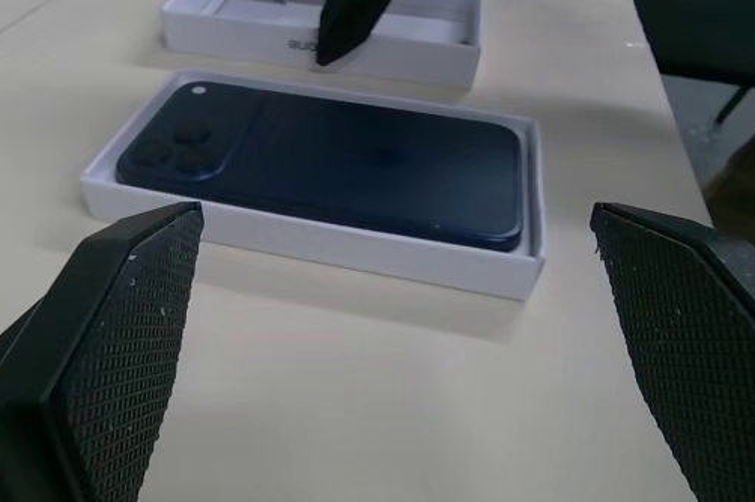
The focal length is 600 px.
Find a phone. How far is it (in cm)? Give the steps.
Pixel: (442, 187)
Edge pixels: (142, 132), (524, 191)
Span in pixels = sqrt((524 - 142)^2 + (191 - 132)^2) = 387 px
Actual span: about 15.2 cm
Depth = focal length * actual span / span in pixels = 600 * 15.2 / 387 = 23.6 cm
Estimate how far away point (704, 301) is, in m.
0.072
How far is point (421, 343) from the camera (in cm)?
19.3
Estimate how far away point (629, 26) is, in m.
0.397
